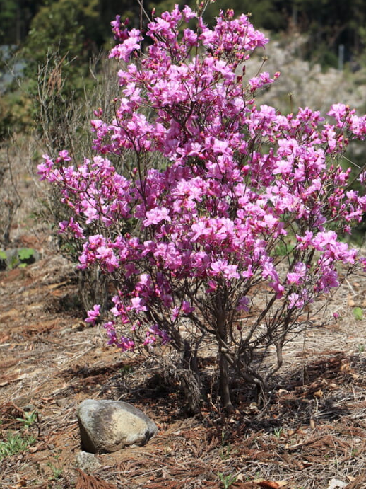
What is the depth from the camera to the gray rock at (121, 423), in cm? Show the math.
Opposite edges: (78, 426), (156, 427)
True size across the view ≈ 36.8 cm
Size in the image = √((156 − 78)² + (427 − 426)²) = 78 px
Focal length ≈ 630 px
Distance = focal length × true size ÷ size in the image = 630 × 36.8 ÷ 78 = 297.2 cm
